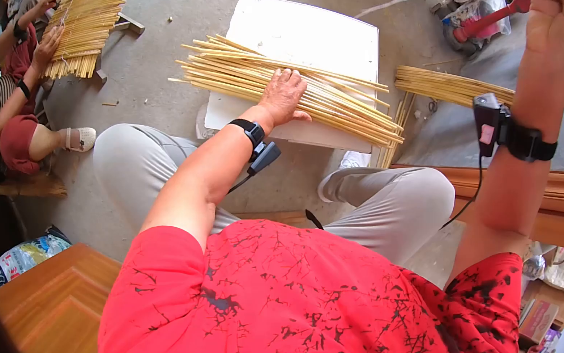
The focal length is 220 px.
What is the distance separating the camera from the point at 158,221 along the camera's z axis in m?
0.208

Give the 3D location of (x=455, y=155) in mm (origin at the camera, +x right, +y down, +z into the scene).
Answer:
(555, -59, 552)

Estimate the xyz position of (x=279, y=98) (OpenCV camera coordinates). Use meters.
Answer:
(-0.006, -0.154, 0.422)

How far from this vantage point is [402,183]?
38.7 centimetres

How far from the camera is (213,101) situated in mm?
493

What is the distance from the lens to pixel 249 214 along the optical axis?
767 millimetres

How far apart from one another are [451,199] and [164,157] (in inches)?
21.35

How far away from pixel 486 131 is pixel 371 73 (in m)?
0.458

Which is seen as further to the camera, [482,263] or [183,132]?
[183,132]

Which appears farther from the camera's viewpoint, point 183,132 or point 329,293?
point 183,132

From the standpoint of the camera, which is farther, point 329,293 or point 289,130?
point 289,130

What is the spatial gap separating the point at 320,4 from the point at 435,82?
57.2 centimetres

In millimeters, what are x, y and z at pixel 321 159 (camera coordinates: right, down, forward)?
(140, -61, 774)

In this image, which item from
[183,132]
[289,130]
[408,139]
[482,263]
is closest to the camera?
[482,263]

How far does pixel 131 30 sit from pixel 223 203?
82.7 cm

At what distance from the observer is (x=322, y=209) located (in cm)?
78.7

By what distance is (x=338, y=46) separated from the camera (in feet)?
1.707

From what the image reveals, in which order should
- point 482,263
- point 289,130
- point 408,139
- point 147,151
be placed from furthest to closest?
1. point 408,139
2. point 289,130
3. point 147,151
4. point 482,263

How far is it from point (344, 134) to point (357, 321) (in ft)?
1.454

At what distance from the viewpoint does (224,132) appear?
352mm

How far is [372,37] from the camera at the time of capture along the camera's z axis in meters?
0.534

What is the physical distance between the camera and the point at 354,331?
0.165 metres

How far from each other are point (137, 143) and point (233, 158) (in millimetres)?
166
